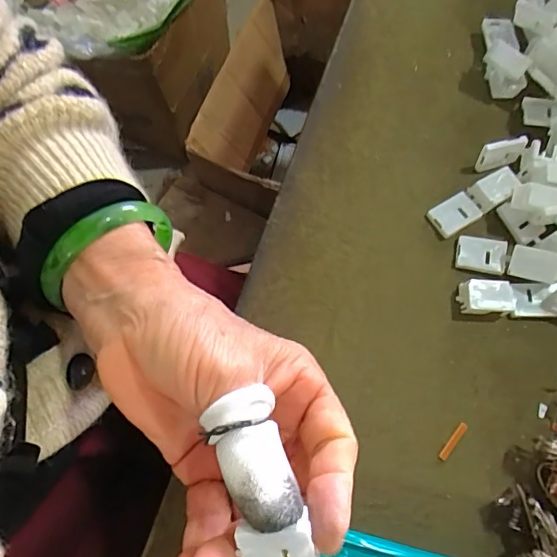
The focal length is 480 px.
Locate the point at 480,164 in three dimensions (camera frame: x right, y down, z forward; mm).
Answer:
(123, -69, 290)

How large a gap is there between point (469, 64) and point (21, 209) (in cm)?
29.2

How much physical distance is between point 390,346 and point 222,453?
0.407ft

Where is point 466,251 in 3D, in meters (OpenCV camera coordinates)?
(0.108, -0.016, 0.274)

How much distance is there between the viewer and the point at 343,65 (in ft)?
1.033

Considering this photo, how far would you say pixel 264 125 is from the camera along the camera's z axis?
0.846 m

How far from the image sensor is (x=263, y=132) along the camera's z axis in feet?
2.764

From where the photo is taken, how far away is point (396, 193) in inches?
11.15

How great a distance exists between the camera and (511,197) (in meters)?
0.277

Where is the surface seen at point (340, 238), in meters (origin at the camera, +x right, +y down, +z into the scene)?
(0.036, -0.023, 0.274)

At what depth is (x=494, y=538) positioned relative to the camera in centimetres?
23.4

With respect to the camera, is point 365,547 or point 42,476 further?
point 42,476

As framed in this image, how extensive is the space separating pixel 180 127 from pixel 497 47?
740 mm

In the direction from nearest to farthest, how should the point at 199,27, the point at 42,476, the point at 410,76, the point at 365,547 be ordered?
the point at 365,547 → the point at 42,476 → the point at 410,76 → the point at 199,27

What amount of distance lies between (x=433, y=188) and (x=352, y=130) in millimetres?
61

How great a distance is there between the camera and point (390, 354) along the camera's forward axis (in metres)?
0.260

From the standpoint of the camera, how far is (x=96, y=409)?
0.272 metres

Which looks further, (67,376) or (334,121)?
(334,121)

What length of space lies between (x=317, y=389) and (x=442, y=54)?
0.811ft

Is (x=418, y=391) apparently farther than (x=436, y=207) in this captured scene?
No

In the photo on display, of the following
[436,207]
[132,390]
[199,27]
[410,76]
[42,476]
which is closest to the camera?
[132,390]

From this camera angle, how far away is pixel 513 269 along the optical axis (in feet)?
0.880

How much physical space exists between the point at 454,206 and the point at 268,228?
111 millimetres
